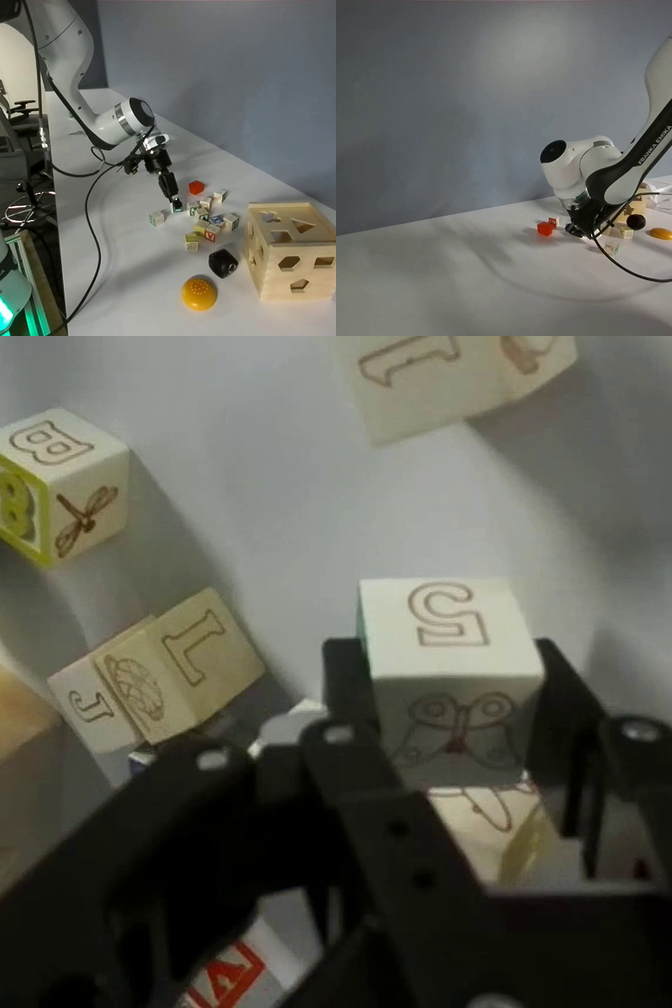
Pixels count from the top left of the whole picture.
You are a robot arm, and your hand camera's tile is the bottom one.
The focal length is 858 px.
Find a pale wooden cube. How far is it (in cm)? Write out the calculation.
Location: (452, 638)
Edge pixels: (450, 578), (453, 785)
Apparent size = √((453 - 450)² + (785 - 578)²) = 207 px
Physical size ≈ 4.1 cm
Distance = focal length · physical size / apparent size = 858 · 4.1 / 207 = 17.0 cm
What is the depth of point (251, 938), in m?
0.331
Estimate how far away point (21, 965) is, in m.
0.084
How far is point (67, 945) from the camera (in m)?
0.087
